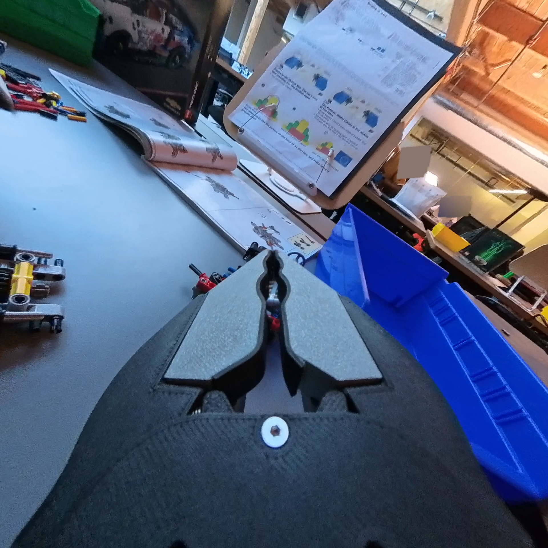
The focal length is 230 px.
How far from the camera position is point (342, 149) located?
0.476 meters

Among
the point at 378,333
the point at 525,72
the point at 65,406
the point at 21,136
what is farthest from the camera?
the point at 525,72

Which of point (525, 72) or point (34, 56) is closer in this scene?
point (34, 56)

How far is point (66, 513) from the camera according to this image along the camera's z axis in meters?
0.041

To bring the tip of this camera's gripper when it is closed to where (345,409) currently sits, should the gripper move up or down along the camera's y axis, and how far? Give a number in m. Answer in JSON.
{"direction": "down", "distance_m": 0.048}

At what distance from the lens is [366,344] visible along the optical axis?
7.5 cm

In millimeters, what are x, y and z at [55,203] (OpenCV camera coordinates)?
(-194, -63, 204)

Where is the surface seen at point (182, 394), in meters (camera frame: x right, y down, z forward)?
(-0.024, 0.032, 0.061)

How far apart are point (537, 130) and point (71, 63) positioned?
295.70 inches

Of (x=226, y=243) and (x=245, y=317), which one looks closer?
(x=245, y=317)

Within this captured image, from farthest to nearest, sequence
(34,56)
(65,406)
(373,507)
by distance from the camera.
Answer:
(34,56), (65,406), (373,507)

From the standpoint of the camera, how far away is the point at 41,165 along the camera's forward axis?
0.745ft

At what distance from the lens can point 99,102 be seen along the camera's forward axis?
39.3 cm

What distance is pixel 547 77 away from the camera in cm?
372.2

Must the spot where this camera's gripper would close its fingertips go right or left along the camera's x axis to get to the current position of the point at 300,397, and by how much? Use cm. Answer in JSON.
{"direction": "right", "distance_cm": 2.2}

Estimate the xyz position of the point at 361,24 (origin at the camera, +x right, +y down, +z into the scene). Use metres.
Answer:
(0.194, -0.551, 0.508)

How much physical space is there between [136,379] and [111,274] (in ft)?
0.495

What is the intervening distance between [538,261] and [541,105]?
5539 mm

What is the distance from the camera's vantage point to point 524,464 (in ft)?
0.621

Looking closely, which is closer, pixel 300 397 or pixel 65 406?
pixel 65 406

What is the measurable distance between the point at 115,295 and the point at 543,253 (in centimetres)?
196.2

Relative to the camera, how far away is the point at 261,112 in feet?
1.625

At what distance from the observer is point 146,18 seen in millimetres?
503

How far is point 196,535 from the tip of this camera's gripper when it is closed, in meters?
0.129

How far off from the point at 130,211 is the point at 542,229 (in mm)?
7524

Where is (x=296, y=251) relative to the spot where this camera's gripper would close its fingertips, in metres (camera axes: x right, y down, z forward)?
(0.038, -0.024, 0.226)

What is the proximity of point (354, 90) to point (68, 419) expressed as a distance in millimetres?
642
